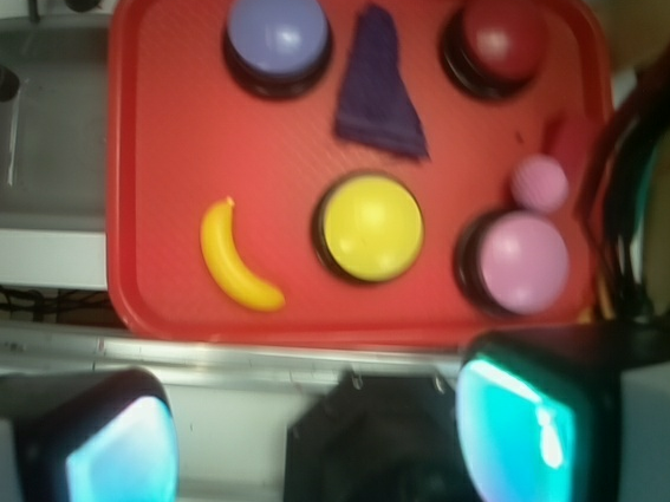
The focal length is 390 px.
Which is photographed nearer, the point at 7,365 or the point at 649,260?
the point at 7,365

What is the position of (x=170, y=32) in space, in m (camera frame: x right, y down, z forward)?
(-0.124, -0.166, 0.283)

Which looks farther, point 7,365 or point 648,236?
point 648,236

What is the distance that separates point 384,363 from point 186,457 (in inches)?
6.35

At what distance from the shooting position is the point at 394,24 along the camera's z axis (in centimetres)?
28.7

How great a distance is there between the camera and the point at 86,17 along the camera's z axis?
0.278m

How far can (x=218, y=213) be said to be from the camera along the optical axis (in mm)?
270

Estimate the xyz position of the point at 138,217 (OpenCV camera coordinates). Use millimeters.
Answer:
(-144, -24, 278)

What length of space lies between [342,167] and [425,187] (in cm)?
6.6

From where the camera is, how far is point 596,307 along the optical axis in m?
0.313

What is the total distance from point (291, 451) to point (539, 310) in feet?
0.661

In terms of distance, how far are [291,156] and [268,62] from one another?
0.219 ft

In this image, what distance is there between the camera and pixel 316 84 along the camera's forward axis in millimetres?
291

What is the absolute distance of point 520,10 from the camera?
27.8cm

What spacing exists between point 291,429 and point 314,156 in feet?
0.634

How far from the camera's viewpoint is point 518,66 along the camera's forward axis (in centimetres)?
28.4

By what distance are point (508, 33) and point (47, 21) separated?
352 mm

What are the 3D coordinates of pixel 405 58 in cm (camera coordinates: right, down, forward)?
(5.6, -15.0, 30.2)

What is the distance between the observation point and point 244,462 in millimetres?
279

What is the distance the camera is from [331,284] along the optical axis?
29.2cm
